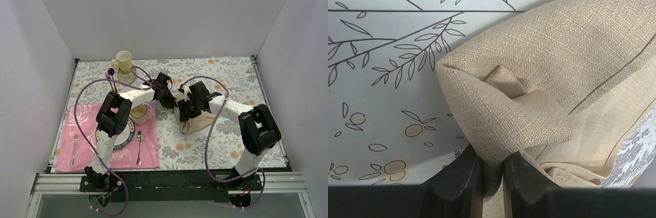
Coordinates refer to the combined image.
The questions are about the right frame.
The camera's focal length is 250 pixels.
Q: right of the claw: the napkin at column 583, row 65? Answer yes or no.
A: Yes.
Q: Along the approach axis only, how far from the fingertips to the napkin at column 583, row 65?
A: 0.03 m in the pointing direction.
